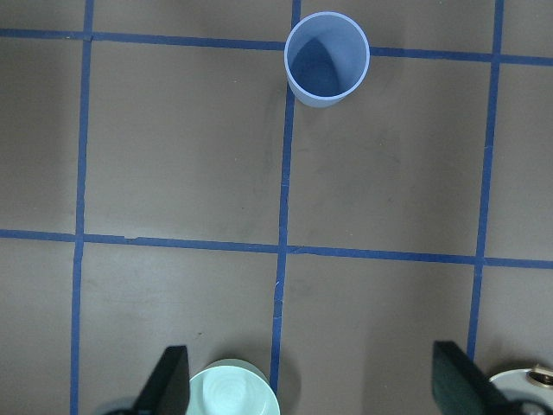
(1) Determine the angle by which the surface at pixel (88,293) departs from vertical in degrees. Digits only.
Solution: 90
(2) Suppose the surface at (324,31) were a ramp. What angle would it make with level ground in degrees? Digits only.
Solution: 84
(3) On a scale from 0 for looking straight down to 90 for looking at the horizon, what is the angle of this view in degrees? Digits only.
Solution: 4
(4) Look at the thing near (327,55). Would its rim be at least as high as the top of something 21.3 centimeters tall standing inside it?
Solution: No
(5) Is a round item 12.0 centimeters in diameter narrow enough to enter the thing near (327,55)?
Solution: No
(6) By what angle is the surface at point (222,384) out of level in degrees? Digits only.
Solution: 3
